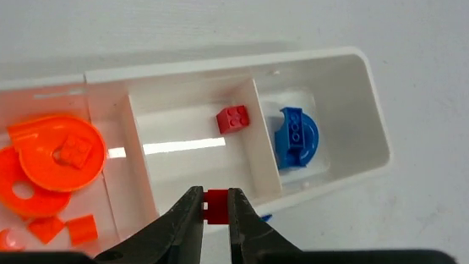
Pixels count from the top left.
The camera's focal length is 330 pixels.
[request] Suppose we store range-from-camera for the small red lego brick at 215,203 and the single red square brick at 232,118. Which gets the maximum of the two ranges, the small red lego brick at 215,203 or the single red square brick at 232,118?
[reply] The single red square brick
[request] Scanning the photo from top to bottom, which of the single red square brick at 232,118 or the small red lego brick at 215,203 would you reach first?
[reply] The single red square brick
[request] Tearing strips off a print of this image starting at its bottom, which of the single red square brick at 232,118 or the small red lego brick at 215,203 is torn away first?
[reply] The small red lego brick
